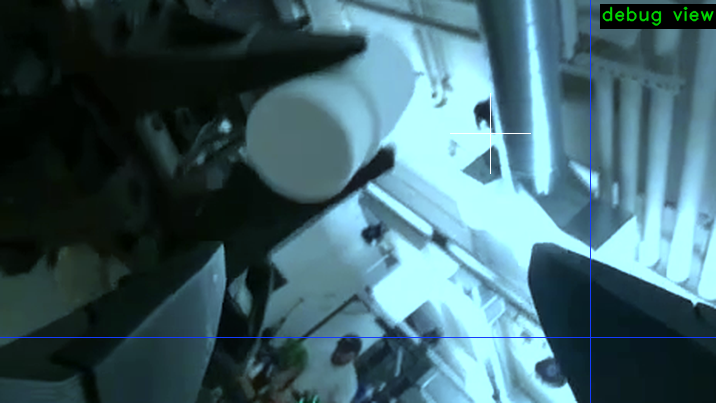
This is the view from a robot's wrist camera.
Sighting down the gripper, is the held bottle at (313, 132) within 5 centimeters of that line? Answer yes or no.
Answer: yes
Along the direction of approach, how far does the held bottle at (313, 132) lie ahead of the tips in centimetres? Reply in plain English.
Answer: Looking down the gripper's axis, the fingertips are behind the held bottle at (313, 132) by 4.5 centimeters.
